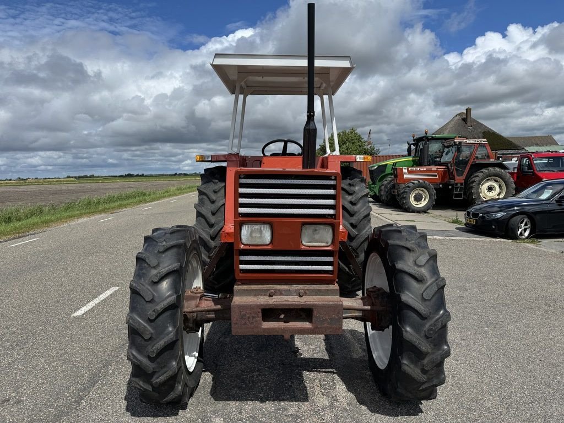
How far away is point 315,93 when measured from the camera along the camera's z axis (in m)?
5.30

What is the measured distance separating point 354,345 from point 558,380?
153 centimetres

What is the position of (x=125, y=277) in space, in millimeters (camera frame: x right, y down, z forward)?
(-2296, 976, 6094)

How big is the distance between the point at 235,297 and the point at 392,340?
101 cm

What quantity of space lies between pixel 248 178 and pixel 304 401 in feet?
5.03

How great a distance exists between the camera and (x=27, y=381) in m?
3.06

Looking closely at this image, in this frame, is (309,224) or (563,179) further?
(563,179)

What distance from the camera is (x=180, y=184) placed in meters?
59.4

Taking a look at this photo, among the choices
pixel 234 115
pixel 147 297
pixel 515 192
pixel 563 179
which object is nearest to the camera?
pixel 147 297

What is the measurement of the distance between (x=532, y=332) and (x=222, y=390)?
3004 millimetres

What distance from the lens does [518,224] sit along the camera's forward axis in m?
9.13

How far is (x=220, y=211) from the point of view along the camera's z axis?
166 inches

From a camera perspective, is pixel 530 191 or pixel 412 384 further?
pixel 530 191

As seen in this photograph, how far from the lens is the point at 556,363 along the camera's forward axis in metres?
3.31

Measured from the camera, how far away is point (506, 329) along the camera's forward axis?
13.3 feet

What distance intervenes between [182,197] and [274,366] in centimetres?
2393

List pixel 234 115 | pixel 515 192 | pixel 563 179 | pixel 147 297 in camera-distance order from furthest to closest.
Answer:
pixel 515 192
pixel 563 179
pixel 234 115
pixel 147 297

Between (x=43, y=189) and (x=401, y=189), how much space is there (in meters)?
53.4

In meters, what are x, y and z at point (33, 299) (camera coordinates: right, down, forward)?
(-3.04, 1.08, 5.07)

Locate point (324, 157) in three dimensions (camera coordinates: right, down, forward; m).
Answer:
(0.46, -0.57, 4.43)

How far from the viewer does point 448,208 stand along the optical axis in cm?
1705

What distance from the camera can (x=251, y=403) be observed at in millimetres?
2748

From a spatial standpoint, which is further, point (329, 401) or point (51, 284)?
point (51, 284)
